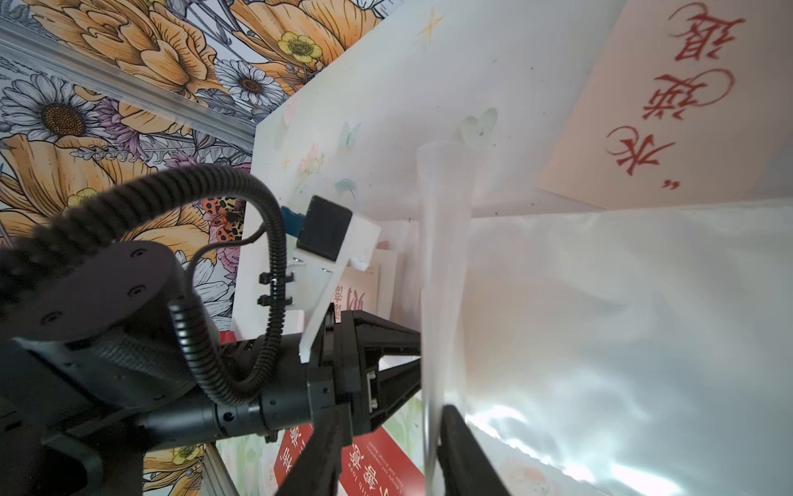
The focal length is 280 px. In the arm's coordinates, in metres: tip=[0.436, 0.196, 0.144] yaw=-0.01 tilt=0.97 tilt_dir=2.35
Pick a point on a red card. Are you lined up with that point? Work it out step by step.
Red card: pixel (378, 470)
Going straight down, the gripper lands at: (531, 366)
Offset right in the image ≈ -0.150 m
Offset up in the image ≈ -0.114 m
Image right, in the arm's axes = (cos(yaw), sin(yaw)) = (cos(-0.01), sin(-0.01)) = (1.000, -0.010)
Image up, in the arm's axes = (-sin(yaw), cos(yaw)) = (0.010, 1.000)
Move = offset right × image right + offset up × image up = -0.150 × (1.000, -0.010) + (-0.114) × (0.010, 1.000) = (-0.151, -0.113) m
Target = tip + move = (0.436, 0.196) + (-0.151, -0.113) = (0.285, 0.083) m
Distance to move = √((-0.151)² + (-0.113)²) = 0.189 m
Lined up (within 0.02 m)? 0.189 ≥ 0.02, so no
